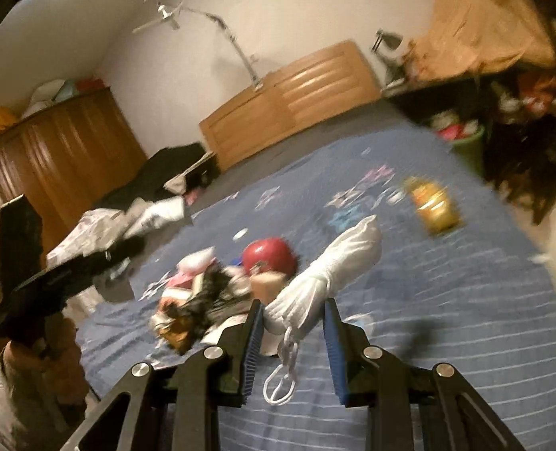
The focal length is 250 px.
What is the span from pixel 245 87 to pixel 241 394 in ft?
8.130

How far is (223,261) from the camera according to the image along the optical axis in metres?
0.609

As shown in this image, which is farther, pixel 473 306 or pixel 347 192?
pixel 347 192

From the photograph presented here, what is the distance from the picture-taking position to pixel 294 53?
178.3cm

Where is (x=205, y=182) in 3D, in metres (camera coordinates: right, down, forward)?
(-0.705, -0.429, 2.298)

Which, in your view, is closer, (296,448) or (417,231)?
(296,448)

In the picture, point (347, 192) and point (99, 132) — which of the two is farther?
point (99, 132)

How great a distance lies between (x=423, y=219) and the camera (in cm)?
29.5

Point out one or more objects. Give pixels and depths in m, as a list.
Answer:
- blue striped bedspread (453, 311): 0.169 m

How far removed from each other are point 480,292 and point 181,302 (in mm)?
380

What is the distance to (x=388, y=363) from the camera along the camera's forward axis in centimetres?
6.5

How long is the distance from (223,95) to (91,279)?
8.152 ft

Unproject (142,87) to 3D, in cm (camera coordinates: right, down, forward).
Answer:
(-166.9, -170.4, 229.4)

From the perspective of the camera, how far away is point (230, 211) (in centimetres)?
101.1

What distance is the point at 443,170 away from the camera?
1.297 ft

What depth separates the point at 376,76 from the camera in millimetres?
1691

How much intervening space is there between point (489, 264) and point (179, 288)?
0.431 metres

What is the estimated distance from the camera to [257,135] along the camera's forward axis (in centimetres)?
225.1
